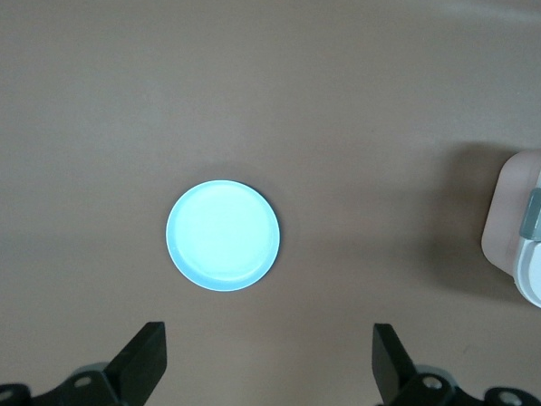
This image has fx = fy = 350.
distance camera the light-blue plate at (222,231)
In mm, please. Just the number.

589

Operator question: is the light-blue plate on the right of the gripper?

Nope.

